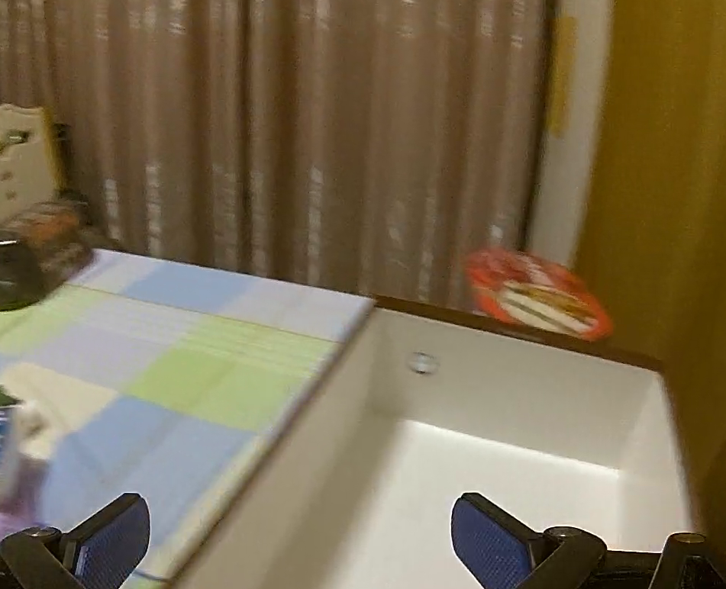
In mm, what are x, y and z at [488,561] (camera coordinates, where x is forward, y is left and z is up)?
(107, -27, -54)

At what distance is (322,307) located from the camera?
67.5cm

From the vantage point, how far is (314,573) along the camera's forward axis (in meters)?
0.338

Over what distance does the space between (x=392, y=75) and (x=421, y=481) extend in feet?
4.018

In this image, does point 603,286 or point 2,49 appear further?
point 2,49

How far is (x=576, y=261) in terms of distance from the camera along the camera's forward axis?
2.136 feet

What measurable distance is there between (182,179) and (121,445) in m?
1.359

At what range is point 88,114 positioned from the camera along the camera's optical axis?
162.4 cm

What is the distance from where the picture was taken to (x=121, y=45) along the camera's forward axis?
4.950 feet

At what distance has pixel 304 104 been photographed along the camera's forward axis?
1.512m

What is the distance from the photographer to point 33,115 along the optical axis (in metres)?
1.240

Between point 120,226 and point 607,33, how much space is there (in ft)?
5.337

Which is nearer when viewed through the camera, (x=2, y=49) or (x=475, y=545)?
(x=475, y=545)

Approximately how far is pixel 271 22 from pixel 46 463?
52.54 inches

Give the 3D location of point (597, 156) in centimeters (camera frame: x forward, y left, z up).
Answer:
(59.6, -26.6, 16.0)

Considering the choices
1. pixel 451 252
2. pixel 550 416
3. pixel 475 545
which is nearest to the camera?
pixel 475 545

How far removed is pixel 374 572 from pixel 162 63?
155.9 cm

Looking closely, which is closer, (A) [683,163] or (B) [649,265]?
(A) [683,163]

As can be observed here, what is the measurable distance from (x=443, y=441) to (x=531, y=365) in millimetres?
101

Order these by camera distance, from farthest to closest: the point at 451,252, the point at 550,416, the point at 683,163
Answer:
1. the point at 451,252
2. the point at 683,163
3. the point at 550,416

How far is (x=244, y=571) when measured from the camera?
27.5 cm

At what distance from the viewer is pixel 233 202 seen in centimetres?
161.4

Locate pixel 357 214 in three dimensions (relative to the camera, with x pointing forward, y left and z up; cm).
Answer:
(161.6, 1.3, 22.7)
